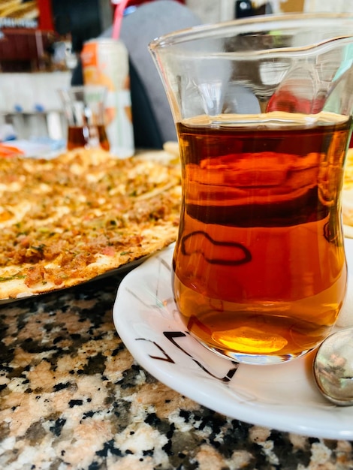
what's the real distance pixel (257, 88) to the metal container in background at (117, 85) Roughly 42.8 cm.
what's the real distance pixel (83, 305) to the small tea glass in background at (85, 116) Roughly 35.1 cm.
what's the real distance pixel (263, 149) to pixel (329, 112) Roughly 4.4 cm.
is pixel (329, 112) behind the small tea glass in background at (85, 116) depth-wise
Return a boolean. False
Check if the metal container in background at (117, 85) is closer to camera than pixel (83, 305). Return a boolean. False
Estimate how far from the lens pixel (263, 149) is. Roughly 36.3 cm.
